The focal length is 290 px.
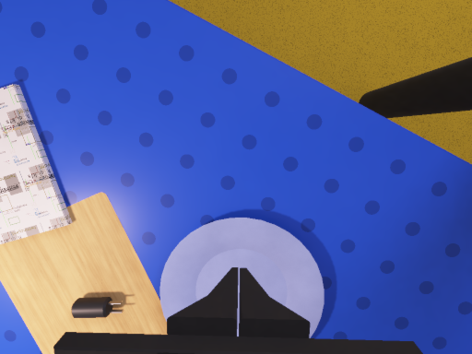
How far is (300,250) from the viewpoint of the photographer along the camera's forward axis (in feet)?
1.235

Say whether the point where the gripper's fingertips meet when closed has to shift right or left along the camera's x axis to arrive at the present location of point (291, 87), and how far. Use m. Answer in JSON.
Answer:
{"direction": "right", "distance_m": 0.066}

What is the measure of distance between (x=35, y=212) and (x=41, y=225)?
0.061 ft

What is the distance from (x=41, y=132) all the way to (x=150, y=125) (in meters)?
0.147

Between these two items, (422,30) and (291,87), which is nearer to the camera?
(291,87)

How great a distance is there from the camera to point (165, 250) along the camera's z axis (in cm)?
40.2

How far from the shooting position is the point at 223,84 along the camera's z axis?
1.194 ft

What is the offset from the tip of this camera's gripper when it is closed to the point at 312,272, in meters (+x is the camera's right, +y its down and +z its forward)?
(0.097, 0.079, 0.258)

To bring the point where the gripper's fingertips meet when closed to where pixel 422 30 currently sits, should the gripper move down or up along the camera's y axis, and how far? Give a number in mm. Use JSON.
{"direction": "up", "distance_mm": 494}

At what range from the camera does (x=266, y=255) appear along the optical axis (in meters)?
0.390

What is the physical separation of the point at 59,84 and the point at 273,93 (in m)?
0.271

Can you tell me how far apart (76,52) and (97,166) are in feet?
0.473

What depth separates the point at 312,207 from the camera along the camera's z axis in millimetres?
381

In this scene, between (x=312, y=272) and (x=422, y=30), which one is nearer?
(x=312, y=272)

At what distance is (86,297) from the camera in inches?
16.48

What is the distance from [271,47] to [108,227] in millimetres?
771

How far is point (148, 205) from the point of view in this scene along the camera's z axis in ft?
1.289

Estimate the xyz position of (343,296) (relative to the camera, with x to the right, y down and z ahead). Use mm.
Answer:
(145, 161, 398)

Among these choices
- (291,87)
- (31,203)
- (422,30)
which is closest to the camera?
(291,87)

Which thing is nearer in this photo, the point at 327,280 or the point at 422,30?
the point at 327,280

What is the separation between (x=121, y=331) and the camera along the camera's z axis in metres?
0.424

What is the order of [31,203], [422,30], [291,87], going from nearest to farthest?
[291,87], [31,203], [422,30]

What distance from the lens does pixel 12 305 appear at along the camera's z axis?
42.8cm

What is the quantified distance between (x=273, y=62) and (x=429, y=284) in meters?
0.352

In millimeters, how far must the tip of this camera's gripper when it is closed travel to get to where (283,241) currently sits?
264

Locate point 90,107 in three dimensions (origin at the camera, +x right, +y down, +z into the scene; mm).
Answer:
(-186, -89, 377)

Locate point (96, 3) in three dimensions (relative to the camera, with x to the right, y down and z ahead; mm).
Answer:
(-170, -210, 357)
